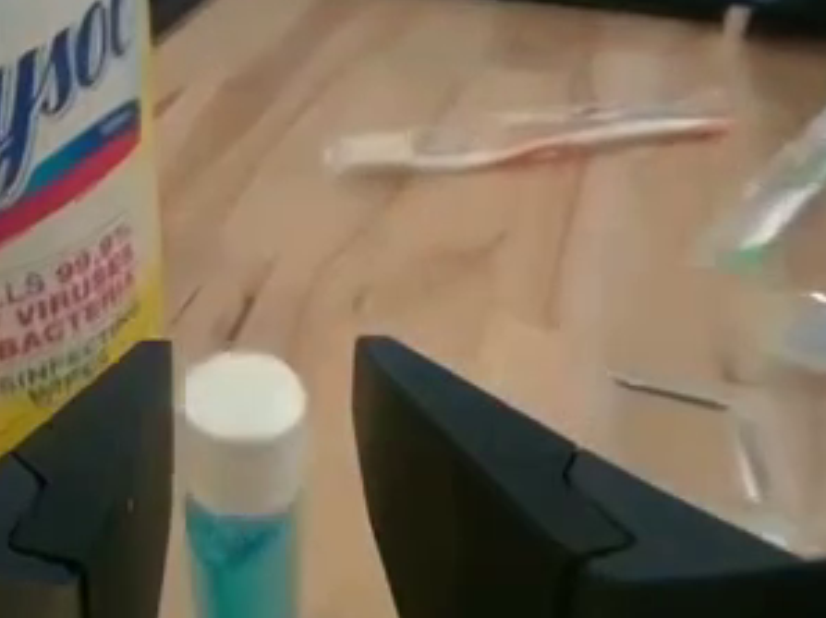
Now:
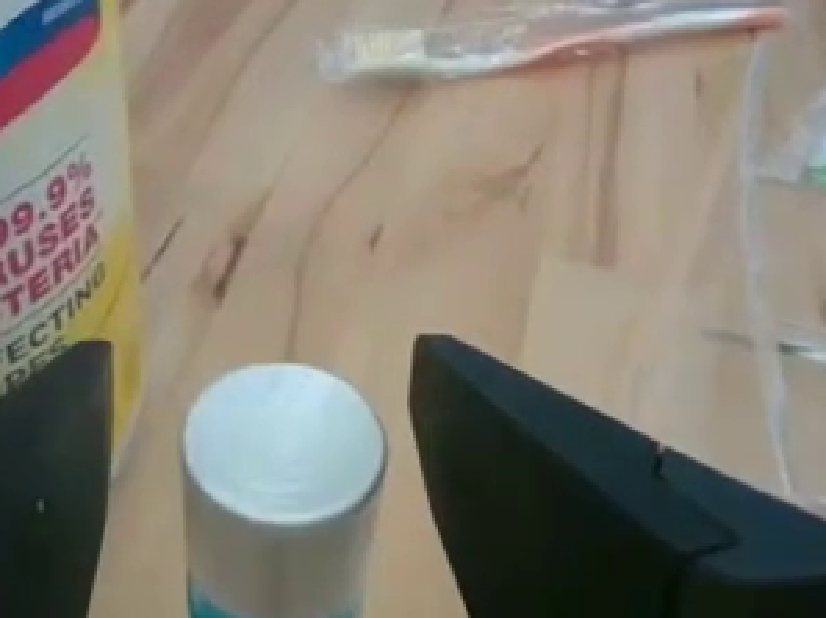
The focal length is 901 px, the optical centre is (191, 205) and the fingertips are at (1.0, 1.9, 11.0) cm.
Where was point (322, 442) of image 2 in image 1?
[267, 395]
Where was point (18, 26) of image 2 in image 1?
[86, 134]
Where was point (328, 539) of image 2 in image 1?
[266, 454]
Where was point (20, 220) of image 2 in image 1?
[81, 263]
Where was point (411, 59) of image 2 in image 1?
[399, 156]
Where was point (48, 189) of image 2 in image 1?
[100, 243]
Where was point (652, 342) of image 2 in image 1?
[576, 387]
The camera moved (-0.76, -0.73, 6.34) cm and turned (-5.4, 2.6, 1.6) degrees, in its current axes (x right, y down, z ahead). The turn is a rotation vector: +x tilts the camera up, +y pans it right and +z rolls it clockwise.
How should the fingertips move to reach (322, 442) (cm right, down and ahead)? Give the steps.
Same point in image 1: (267, 395)
Lens distortion: small
Without the rotation = (267, 395) rotated by (5.4, -2.6, -1.6) degrees = (229, 306)
Disparity in y = 306 - 442 = -136 px
Pixels from centre = 306 - 205 = 101 px
Depth = (focal length * move down - pixels from centre * move ahead) / disparity = (901 * (-0.73) - 101 * 6.34) / (-136) = (-657.73 - 640.34) / (-136) = -1298.07 / (-136) = 9.5 cm
Right of the camera = (x - centre x) * depth / focal length = (322 - 191) * 9.5 / 901 = 1.4 cm
Down from the camera = (y - centre y) * depth / focal length = (442 - 205) * 9.5 / 901 = 2.5 cm
From the fingertips = (right, down, depth) - fingertips = (1.4, 2.5, 9.5) - (1.0, 1.9, 11.0) = (0.4, 0.6, -1.5) cm
Is that point where the fingertips would close? yes
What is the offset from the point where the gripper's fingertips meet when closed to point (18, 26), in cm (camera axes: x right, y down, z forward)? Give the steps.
Same point in image 1: (86, 134)
Lens distortion: small
Without the rotation = (86, 134) rotated by (5.4, -2.6, -1.6) degrees = (40, 51)
Disparity in y = 51 - 26 = 25 px
Pixels from centre = 51 - 205 = -154 px
Depth = (focal length * move down - pixels from centre * move ahead) / disparity = (901 * (-0.73) - (-154) * 6.34) / 25 = (-657.73 - (-976.36)) / 25 = 318.63 / 25 = 12.7 cm
Right of the camera = (x - centre x) * depth / focal length = (18 - 191) * 12.7 / 901 = -2.4 cm
Down from the camera = (y - centre y) * depth / focal length = (26 - 205) * 12.7 / 901 = -2.5 cm
From the fingertips = (right, down, depth) - fingertips = (-2.4, -2.5, 12.7) - (1.0, 1.9, 11.0) = (-3.4, -4.4, 1.7) cm
Is that point where the fingertips would close? no
